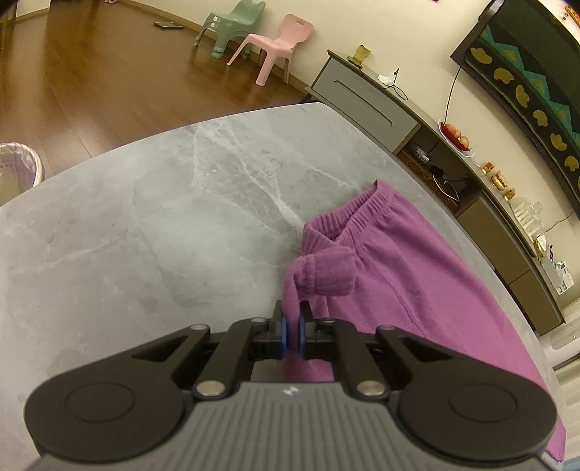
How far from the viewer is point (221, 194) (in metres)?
0.230

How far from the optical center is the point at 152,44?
4.282 feet

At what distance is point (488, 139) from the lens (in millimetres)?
1180

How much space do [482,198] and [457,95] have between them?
63.6 cm

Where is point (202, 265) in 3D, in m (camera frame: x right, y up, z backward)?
(-0.063, -0.015, -0.184)

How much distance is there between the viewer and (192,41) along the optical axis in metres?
1.572

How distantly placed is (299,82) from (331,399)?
200.4cm

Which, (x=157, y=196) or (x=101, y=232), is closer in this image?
(x=101, y=232)

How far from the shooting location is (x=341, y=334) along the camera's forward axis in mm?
89

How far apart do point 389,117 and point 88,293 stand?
139.7cm

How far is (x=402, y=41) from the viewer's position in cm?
116.3

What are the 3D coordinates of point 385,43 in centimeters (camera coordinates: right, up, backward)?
(57.3, 121.8, -122.6)

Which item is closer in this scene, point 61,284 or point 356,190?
point 61,284

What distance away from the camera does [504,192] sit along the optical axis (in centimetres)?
124.8

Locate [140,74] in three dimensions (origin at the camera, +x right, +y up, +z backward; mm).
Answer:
(-790, 887, -1038)

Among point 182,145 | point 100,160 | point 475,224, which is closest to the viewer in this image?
point 100,160

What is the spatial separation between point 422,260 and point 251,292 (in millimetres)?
209

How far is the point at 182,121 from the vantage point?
3.176 feet

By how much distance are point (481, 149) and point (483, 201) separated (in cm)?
41.5

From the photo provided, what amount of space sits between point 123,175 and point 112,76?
1328 mm

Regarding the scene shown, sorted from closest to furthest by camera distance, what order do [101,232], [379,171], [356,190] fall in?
[101,232] < [356,190] < [379,171]

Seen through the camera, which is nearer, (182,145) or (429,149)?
(182,145)

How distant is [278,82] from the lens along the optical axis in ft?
5.352
